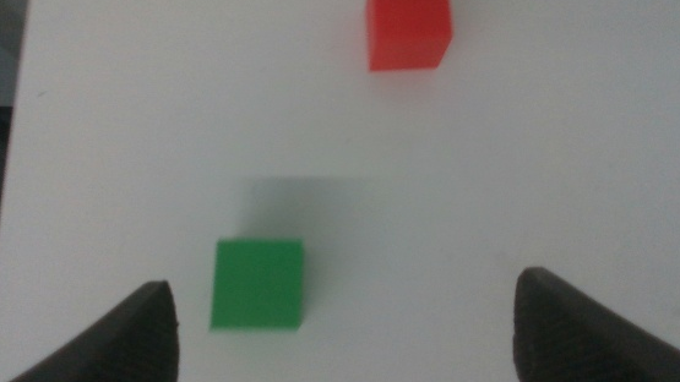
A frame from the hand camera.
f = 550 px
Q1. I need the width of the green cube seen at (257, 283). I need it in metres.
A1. 0.048 metres

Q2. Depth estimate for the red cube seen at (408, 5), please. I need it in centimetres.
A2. 35.1 centimetres

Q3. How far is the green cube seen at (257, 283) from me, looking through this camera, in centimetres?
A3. 31.2 centimetres

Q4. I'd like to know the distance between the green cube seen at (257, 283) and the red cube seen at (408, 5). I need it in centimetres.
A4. 19.4 centimetres

